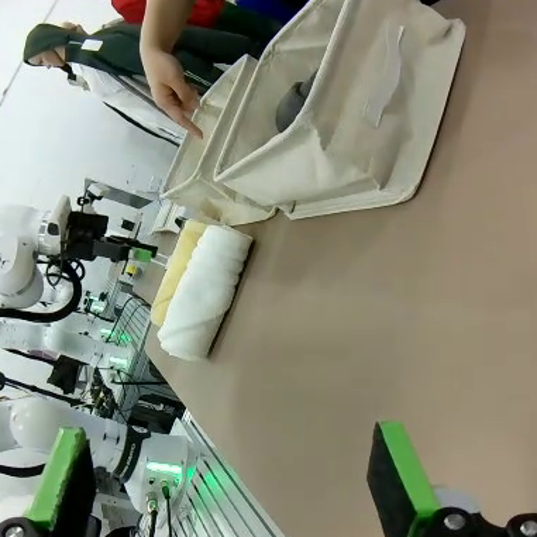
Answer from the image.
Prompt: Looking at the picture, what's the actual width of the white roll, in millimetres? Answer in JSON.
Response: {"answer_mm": 82}

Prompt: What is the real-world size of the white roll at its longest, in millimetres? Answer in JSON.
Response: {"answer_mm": 207}

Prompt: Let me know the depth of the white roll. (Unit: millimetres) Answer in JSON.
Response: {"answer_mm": 748}

